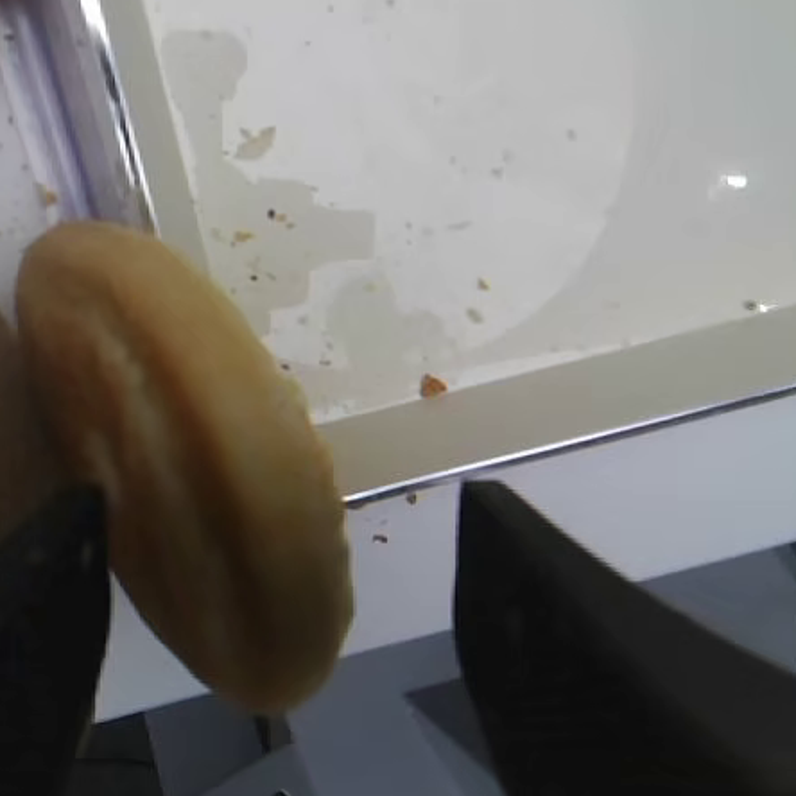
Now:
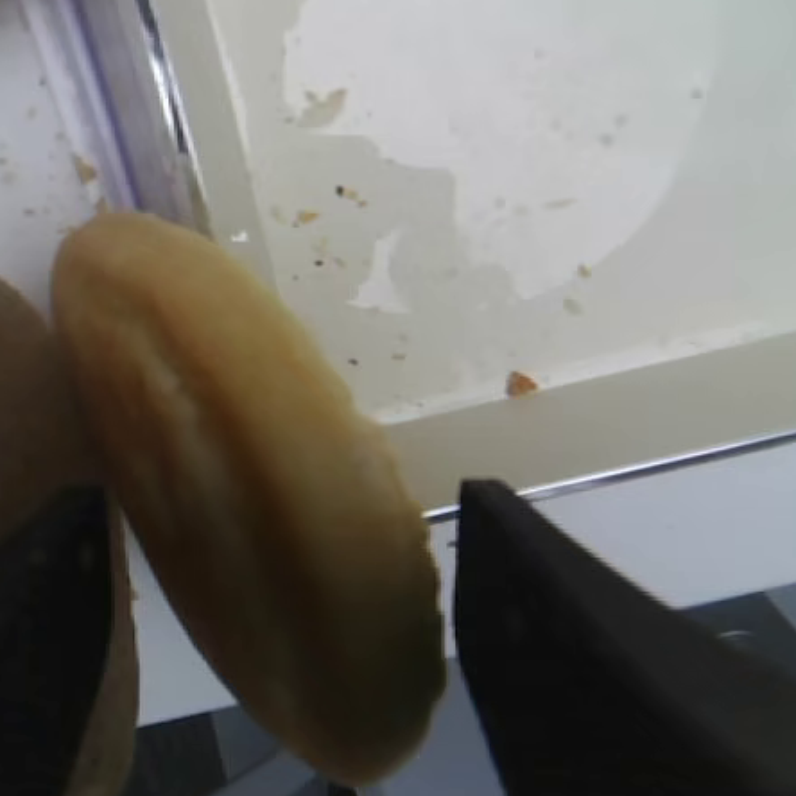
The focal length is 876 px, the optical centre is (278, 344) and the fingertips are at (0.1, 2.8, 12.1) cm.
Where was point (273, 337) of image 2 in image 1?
[208, 307]
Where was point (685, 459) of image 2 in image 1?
[571, 445]
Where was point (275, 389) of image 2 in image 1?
[213, 344]
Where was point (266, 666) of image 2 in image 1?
[201, 610]
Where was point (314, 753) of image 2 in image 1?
[242, 691]
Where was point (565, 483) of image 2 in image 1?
[470, 466]
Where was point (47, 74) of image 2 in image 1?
[14, 113]
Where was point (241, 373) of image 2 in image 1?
[179, 336]
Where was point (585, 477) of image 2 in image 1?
[487, 462]
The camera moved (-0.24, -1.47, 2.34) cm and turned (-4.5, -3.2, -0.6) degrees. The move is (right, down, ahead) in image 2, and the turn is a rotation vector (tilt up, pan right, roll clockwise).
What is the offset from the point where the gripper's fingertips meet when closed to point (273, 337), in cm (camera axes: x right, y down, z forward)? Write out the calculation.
Same point in image 1: (208, 307)
Lens distortion: small
With the camera's turn undone = (208, 307) rotated by (4.5, 3.2, 0.6) degrees = (258, 237)
Parallax in y = 237 - 337 = -100 px
Pixels from centre = 237 - 344 = -107 px
Depth = (focal length * move down - pixels from centre * move ahead) / parallax = (876 * (-1.47) - (-107) * 2.34) / (-100) = (-1287.72 - (-250.38)) / (-100) = -1037.34 / (-100) = 10.4 cm
Right of the camera = (x - centre x) * depth / focal length = (273 - 278) * 10.4 / 876 = -0.1 cm
Down from the camera = (y - centre y) * depth / focal length = (337 - 344) * 10.4 / 876 = -0.1 cm
From the fingertips = (right, down, depth) - fingertips = (-0.1, -0.1, 10.4) - (0.1, 2.8, 12.1) = (-0.2, -2.9, -1.7) cm
Between the fingers? no
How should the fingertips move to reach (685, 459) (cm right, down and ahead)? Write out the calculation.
Same point in image 1: (571, 445)
Lens distortion: small
With the camera's turn undone = (571, 445) rotated by (4.5, 3.2, 0.6) degrees = (624, 380)
Parallax in y = 380 - 459 = -79 px
Pixels from centre = 380 - 344 = 36 px
Depth = (focal length * move down - pixels from centre * move ahead) / parallax = (876 * (-1.47) - 36 * 2.34) / (-79) = (-1287.72 - 84.24) / (-79) = -1371.96 / (-79) = 17.4 cm
Right of the camera = (x - centre x) * depth / focal length = (685 - 278) * 17.4 / 876 = 8.1 cm
Down from the camera = (y - centre y) * depth / focal length = (459 - 344) * 17.4 / 876 = 2.3 cm
From the fingertips = (right, down, depth) - fingertips = (8.1, 2.3, 17.4) - (0.1, 2.8, 12.1) = (8.0, -0.5, 5.3) cm
Between the fingers? no
